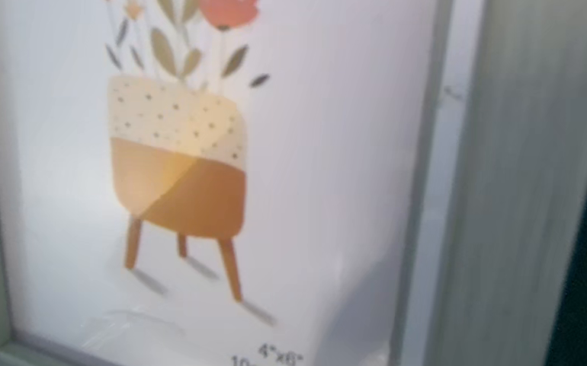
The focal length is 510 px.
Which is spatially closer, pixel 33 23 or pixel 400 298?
pixel 400 298

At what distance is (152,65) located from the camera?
4.22 inches

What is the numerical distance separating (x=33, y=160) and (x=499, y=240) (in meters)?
0.102

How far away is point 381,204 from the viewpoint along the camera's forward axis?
0.094 metres

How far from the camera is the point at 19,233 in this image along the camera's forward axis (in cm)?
13.7

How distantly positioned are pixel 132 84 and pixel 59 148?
0.025 m

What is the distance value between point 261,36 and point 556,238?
2.35 inches

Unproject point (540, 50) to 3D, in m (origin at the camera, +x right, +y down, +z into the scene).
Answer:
(0.035, -0.018, 0.067)

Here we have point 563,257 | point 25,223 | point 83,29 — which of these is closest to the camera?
point 563,257

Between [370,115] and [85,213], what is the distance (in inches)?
2.73

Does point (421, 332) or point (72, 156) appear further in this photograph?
point (72, 156)

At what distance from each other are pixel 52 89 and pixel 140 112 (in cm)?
2.1

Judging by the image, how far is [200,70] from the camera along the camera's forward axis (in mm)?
102

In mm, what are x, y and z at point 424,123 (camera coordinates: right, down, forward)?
(23, -10, 87)

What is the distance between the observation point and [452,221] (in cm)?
8.1

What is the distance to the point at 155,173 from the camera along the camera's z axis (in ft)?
0.373

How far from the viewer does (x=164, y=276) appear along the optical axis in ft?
0.392

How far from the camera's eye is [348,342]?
101mm

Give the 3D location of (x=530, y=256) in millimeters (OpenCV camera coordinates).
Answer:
(38, 11, 74)

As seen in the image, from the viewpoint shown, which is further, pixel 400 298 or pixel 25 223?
pixel 25 223

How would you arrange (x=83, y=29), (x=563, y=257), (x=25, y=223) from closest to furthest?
(x=563, y=257)
(x=83, y=29)
(x=25, y=223)

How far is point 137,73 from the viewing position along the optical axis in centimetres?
10.9
